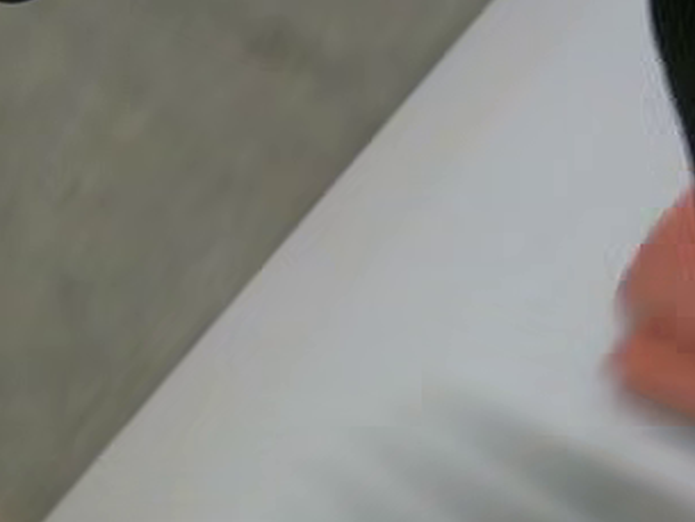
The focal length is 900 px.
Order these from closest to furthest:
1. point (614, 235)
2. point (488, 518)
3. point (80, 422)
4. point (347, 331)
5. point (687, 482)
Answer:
point (687, 482) → point (488, 518) → point (614, 235) → point (347, 331) → point (80, 422)

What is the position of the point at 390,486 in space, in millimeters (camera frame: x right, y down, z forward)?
(17, 89, 357)

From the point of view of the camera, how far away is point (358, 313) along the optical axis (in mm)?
489

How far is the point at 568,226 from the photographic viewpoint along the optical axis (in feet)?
1.30

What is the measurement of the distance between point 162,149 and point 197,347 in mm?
148

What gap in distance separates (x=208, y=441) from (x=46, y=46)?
0.30 m

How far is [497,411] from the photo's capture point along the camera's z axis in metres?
0.34

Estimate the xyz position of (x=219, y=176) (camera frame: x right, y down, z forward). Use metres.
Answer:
(-0.096, -0.063, 0.662)

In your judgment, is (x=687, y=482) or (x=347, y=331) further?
(x=347, y=331)

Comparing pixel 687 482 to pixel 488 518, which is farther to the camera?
pixel 488 518

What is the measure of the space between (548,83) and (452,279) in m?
0.15

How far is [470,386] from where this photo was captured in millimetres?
365

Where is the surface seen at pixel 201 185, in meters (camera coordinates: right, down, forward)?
(-0.109, -0.056, 0.657)

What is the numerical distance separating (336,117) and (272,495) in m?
0.35

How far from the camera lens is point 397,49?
707 millimetres

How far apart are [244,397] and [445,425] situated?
0.624 ft

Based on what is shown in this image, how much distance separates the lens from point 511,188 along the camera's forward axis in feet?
1.51

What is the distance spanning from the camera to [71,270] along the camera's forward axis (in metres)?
0.63

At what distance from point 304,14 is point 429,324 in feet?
1.11

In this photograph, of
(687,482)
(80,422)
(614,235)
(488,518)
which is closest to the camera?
(687,482)

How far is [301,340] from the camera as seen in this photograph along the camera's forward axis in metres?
0.52

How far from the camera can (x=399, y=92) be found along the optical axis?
0.71 meters

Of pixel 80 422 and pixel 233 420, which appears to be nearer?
pixel 233 420
